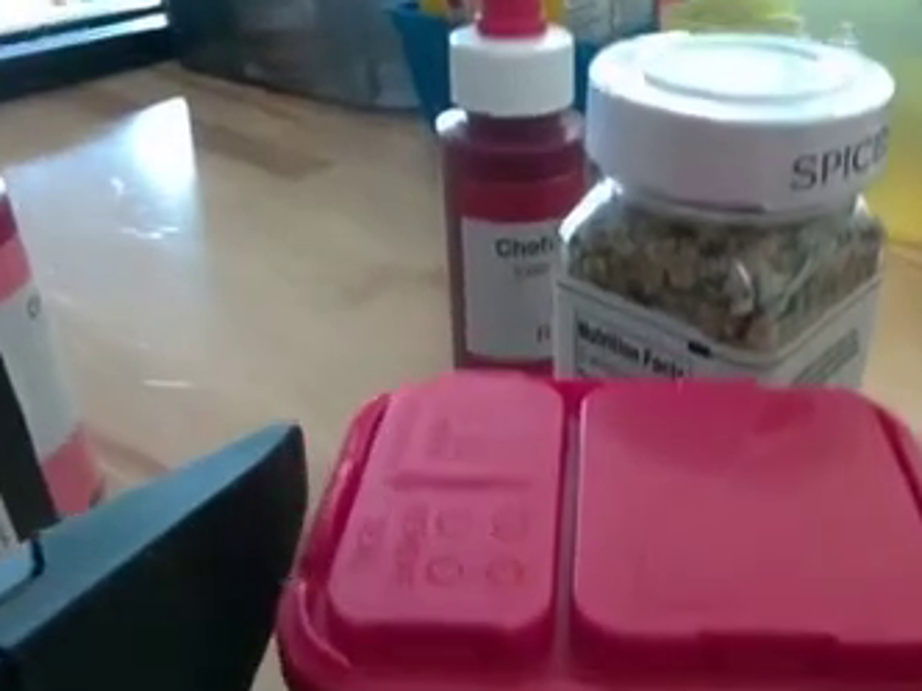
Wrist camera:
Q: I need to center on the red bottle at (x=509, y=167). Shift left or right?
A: left
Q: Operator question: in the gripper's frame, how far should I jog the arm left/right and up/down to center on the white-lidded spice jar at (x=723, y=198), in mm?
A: 9 millimetres to the right / 29 millimetres up
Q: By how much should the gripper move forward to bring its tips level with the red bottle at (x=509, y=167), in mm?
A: 106 millimetres
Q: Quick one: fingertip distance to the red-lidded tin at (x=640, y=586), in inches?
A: 1.1 inches
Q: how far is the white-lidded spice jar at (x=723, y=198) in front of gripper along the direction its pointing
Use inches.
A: 0.9 inches
